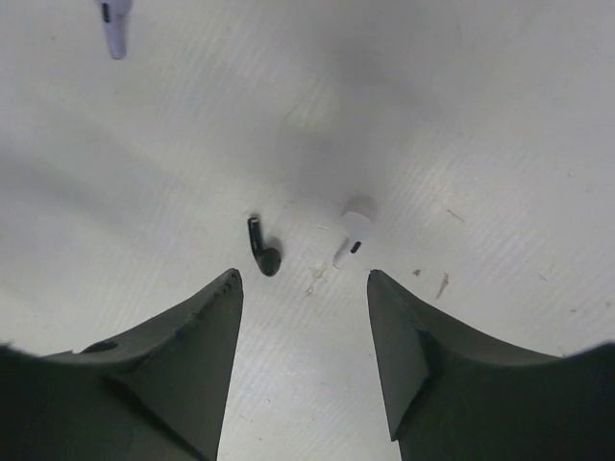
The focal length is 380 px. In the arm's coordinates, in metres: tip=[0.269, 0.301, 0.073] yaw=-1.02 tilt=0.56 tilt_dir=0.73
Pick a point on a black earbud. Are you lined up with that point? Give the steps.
Black earbud: at (260, 249)
Going straight down, the gripper lands at: (317, 233)
Gap right in the image ≈ -0.031 m
Gap up in the image ≈ -0.009 m
Image right, in the arm's axes = (cos(yaw), sin(yaw)) = (cos(-1.02), sin(-1.02)) = (0.523, -0.852)
Image up, in the arm's axes = (-sin(yaw), cos(yaw)) = (0.852, 0.523)
Move = gap right × image right + gap up × image up = -0.031 × (0.523, -0.852) + (-0.009) × (0.852, 0.523) = (-0.024, 0.022) m
Target = tip + move = (0.269, 0.301) + (-0.024, 0.022) = (0.245, 0.323) m
Length of the move = √((-0.024)² + 0.022²) = 0.033 m
Lined up (within 0.02 m)? 0.033 ≥ 0.02, so no
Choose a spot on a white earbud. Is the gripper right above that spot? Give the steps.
White earbud: at (354, 230)
Going straight down, the gripper lands at: (317, 233)
Gap right in the image ≈ 0.019 m
Gap up in the image ≈ 0.002 m
Image right, in the arm's axes = (cos(yaw), sin(yaw)) = (cos(-1.02), sin(-1.02)) = (0.523, -0.852)
Image up, in the arm's axes = (-sin(yaw), cos(yaw)) = (0.852, 0.523)
Move = gap right × image right + gap up × image up = 0.019 × (0.523, -0.852) + 0.002 × (0.852, 0.523) = (0.012, -0.015) m
Target = tip + move = (0.269, 0.301) + (0.012, -0.015) = (0.281, 0.286) m
Length of the move = √(0.012² + (-0.015)²) = 0.019 m
Lined up (within 0.02 m)? 0.019 < 0.02, so yes
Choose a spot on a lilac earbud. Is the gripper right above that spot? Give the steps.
Lilac earbud: at (114, 23)
Going straight down, the gripper lands at: (317, 233)
Gap right in the image ≈ -0.095 m
Gap up in the image ≈ 0.102 m
Image right, in the arm's axes = (cos(yaw), sin(yaw)) = (cos(-1.02), sin(-1.02)) = (0.523, -0.852)
Image up, in the arm's axes = (-sin(yaw), cos(yaw)) = (0.852, 0.523)
Move = gap right × image right + gap up × image up = -0.095 × (0.523, -0.852) + 0.102 × (0.852, 0.523) = (0.037, 0.134) m
Target = tip + move = (0.269, 0.301) + (0.037, 0.134) = (0.306, 0.435) m
Length of the move = √(0.037² + 0.134²) = 0.139 m
Lined up (within 0.02 m)? 0.139 ≥ 0.02, so no
